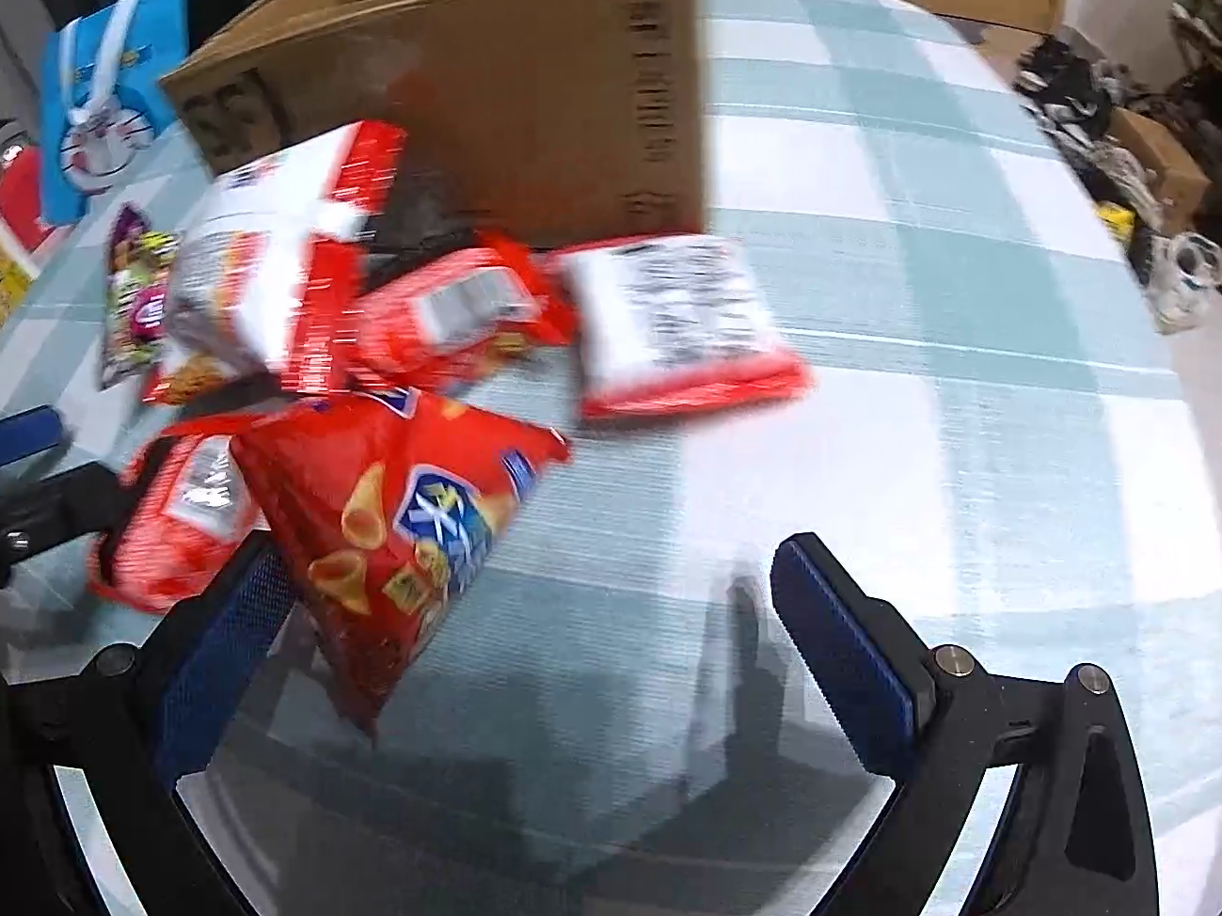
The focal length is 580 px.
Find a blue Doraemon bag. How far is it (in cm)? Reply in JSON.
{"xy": [107, 106], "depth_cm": 50.3}
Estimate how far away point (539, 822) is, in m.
0.114
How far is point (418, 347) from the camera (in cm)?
17.6
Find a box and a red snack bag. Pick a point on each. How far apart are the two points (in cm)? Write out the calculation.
Box: pixel (531, 47), depth ≈ 15.5 cm
Red snack bag: pixel (441, 323), depth ≈ 17.7 cm
Gap in the image plane ≈ 8.8 cm
Depth gap = 17.7 − 15.5 = 2.2 cm
Total distance = √(gap in the image plane² + depth gap²) = √(8.8² + 2.2²) = 9.1 cm
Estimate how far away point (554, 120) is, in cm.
17.6
